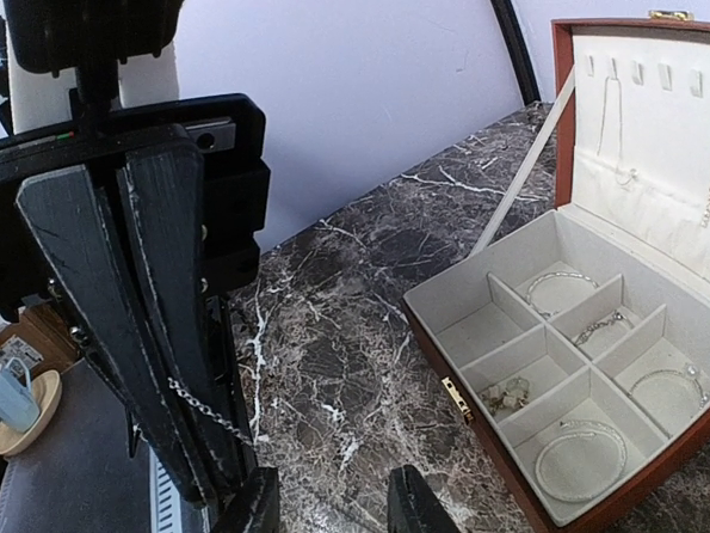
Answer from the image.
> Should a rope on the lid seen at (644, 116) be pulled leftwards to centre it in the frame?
yes
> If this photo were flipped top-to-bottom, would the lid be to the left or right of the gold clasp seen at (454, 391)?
right
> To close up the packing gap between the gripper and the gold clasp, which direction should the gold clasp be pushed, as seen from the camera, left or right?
left
